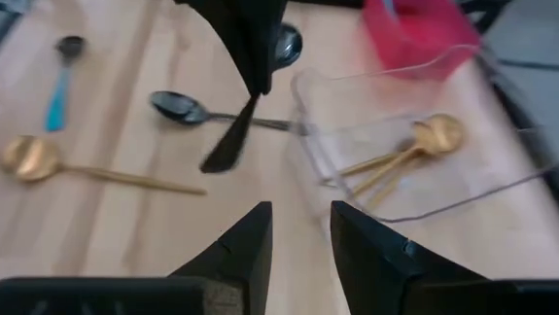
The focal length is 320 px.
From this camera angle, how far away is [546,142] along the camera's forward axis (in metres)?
0.433

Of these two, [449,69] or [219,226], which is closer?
[219,226]

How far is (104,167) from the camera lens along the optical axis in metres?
0.329

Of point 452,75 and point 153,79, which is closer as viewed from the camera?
point 153,79

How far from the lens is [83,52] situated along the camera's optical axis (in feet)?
1.359

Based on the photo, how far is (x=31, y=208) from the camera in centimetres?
29.4

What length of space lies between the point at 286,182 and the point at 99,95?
25.4cm

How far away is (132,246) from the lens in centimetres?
29.1

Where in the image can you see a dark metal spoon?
(234,137)

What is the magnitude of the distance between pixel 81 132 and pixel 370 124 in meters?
0.357

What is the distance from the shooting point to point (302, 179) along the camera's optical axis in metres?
0.361

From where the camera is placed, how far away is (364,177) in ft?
1.236

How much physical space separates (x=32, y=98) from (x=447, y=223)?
50.7 cm

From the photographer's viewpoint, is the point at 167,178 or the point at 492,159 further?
the point at 492,159

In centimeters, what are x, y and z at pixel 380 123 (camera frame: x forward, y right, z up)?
(42.9, 13.6, 4.5)

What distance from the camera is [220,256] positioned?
0.066m

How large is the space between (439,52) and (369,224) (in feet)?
1.484

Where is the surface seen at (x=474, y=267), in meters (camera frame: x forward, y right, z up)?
(0.335, 0.206, -0.117)
